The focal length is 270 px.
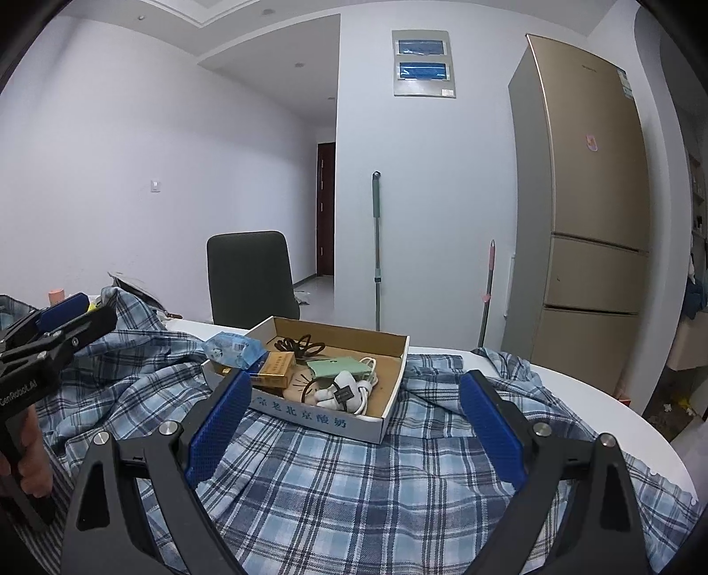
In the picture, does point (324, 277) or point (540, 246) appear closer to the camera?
point (540, 246)

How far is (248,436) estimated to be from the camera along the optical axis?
250 millimetres

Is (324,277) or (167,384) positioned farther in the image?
(324,277)

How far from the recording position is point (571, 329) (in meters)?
0.75

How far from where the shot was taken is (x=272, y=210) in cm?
301.5

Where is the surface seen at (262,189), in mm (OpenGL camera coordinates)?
(-1002, 1168, -2733)

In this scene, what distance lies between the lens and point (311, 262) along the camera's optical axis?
13.851 ft

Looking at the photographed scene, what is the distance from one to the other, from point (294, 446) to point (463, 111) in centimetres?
150.2

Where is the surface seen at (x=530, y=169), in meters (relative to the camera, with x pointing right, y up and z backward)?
(0.746, 0.532, -0.874)

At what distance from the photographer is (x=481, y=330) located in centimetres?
102.1

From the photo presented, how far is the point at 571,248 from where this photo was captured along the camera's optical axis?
2.261ft

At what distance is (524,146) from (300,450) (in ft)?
4.39

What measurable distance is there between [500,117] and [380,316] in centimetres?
127.4

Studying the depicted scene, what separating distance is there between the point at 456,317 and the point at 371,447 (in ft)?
4.05

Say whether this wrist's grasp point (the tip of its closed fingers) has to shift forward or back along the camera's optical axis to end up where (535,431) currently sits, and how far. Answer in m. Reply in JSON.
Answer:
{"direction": "back", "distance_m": 0.067}

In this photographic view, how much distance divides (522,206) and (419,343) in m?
0.90

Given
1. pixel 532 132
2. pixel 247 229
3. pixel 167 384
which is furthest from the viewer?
pixel 247 229

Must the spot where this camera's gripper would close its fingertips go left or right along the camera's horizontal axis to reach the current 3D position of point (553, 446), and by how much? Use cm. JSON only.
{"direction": "right", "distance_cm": 5.7}

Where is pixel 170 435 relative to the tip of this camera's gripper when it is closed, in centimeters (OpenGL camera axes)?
(-5.6, -0.6, 6.9)

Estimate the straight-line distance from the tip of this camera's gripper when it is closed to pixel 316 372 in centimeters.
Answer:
20.1

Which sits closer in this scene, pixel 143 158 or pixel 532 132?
pixel 532 132

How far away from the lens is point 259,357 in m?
0.33

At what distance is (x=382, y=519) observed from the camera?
0.16 m

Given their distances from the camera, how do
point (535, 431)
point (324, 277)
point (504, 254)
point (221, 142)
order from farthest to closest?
point (324, 277), point (221, 142), point (504, 254), point (535, 431)

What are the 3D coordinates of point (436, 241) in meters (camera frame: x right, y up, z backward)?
(0.415, 0.271, -1.296)

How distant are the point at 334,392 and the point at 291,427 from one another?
0.07 metres

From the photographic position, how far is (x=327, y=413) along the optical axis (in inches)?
9.98
